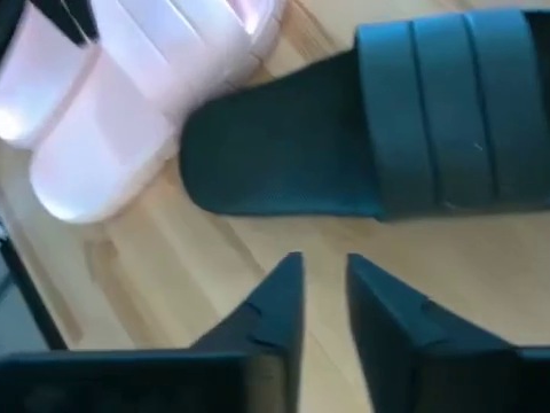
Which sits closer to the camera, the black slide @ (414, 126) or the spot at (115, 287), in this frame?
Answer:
black slide @ (414, 126)
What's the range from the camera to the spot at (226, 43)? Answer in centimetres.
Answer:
21.5
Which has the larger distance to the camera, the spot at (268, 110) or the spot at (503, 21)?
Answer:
spot at (268, 110)
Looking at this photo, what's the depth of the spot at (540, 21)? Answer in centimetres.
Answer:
17.0
